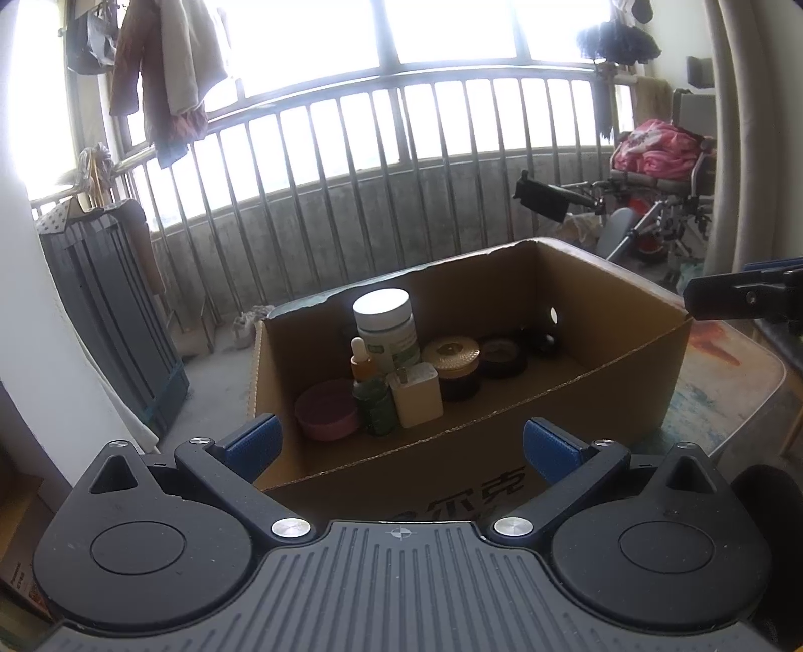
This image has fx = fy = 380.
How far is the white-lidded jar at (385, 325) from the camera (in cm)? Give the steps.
Physical size: about 8.2 cm
Edges: (377, 290), (396, 367)
Size in the image = sqrt((396 - 377)^2 + (367 - 290)^2) = 79 px
Distance from the camera = focal length * physical size / size in the image = 380 * 8.2 / 79 = 39.4 cm
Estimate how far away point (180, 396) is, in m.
1.298
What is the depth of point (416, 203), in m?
1.777
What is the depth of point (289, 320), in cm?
40.5
